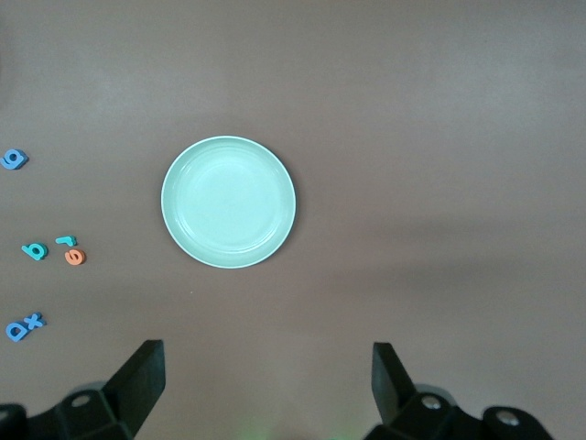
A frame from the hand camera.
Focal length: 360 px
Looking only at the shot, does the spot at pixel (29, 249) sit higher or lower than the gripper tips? higher
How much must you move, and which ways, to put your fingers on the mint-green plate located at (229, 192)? left: 8.6 cm, up: 5.9 cm, forward: 38.7 cm
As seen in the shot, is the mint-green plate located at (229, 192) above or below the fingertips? above
